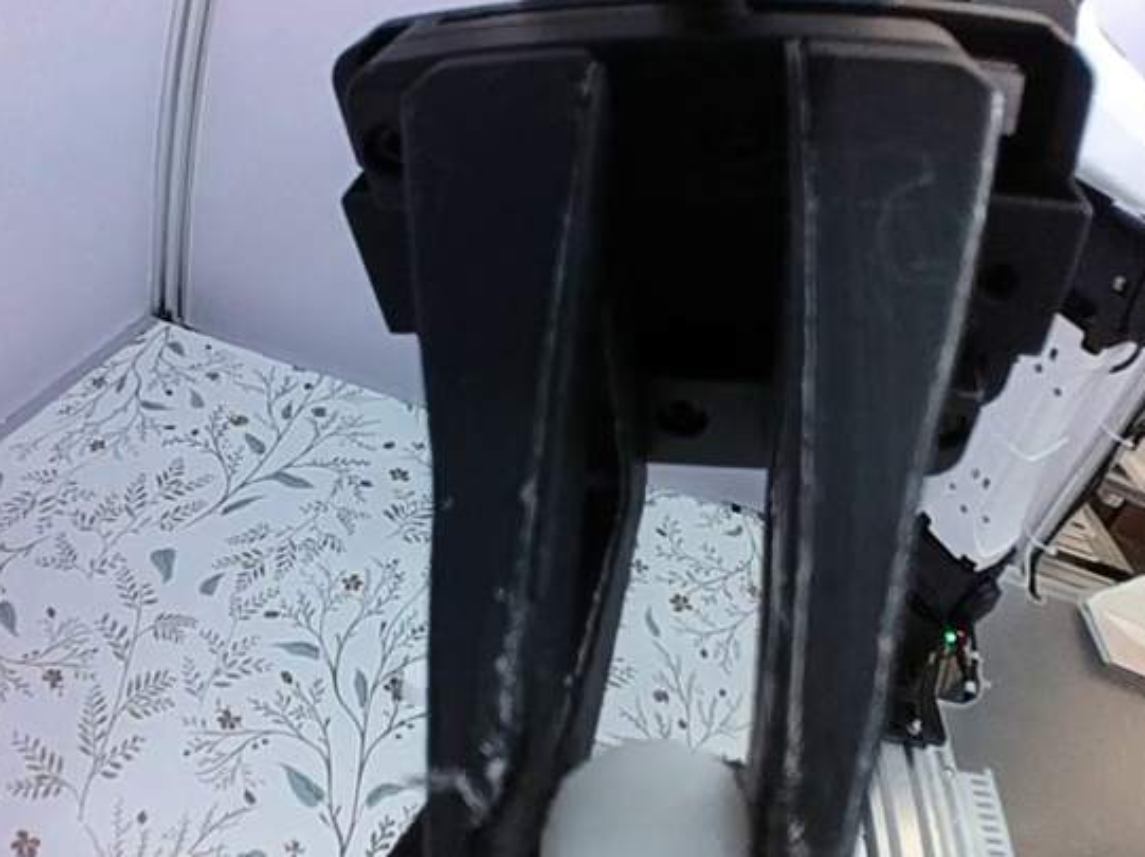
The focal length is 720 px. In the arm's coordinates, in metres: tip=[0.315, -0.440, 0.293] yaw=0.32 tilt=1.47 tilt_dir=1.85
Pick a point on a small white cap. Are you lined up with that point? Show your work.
Small white cap: pixel (678, 819)
Spot straight below the gripper: (598, 789)
Offset right in the image ~ -0.005 m, after correcting for the viewing angle (in raw pixels, the point is right of the landing spot)
Offset up in the image ~ -0.025 m
Image right, in the arm's axes = (cos(yaw), sin(yaw)) = (cos(0.32), sin(0.32)) = (0.949, 0.315)
Image up, in the arm's axes = (-sin(yaw), cos(yaw)) = (-0.315, 0.949)
Move = offset right * image right + offset up * image up = -0.005 * (0.949, 0.315) + (-0.025) * (-0.315, 0.949) = (0.003, -0.025) m
Target = tip + move = (0.315, -0.440) + (0.003, -0.025) = (0.318, -0.465) m
Distance to move = sqrt(0.003**2 + (-0.025)**2) = 0.025 m
Lined up (within 0.02 m)? 0.025 >= 0.02, so no
